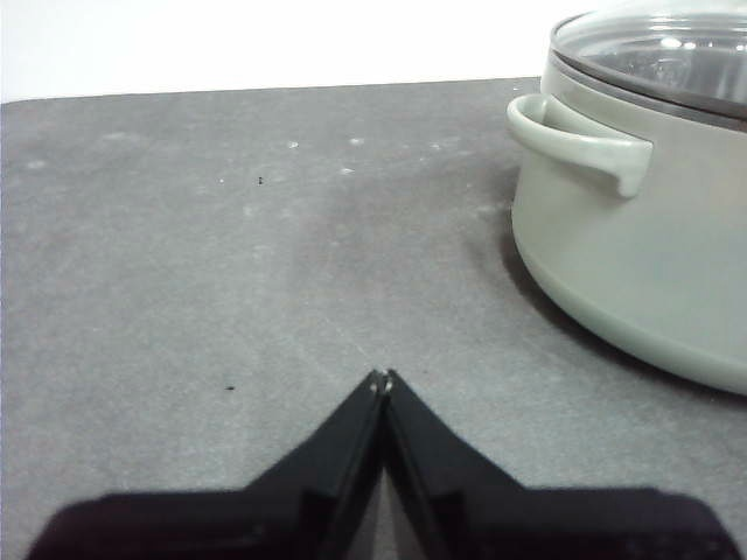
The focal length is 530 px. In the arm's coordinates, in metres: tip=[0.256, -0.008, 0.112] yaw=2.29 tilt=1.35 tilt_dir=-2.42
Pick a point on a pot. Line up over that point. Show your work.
Pot: pixel (654, 223)
Going straight down, the gripper lands: below the picture
Gap right in the picture: about 0.116 m
Gap up in the picture: about 0.105 m
Picture right, in the arm's axes = (cos(yaw), sin(yaw)) = (cos(2.29), sin(2.29)) = (-0.659, 0.752)
Picture up, in the arm's axes = (-sin(yaw), cos(yaw)) = (-0.752, -0.659)
Move = gap right * picture right + gap up * picture up = 0.116 * (-0.659, 0.752) + 0.105 * (-0.752, -0.659) = (-0.155, 0.018) m
Target = tip + move = (0.256, -0.008) + (-0.155, 0.018) = (0.101, 0.010) m
Distance to move = sqrt((-0.155)^2 + 0.018^2) = 0.156 m
Lined up before the move (within 0.02 m)? 0.156 >= 0.02, so no
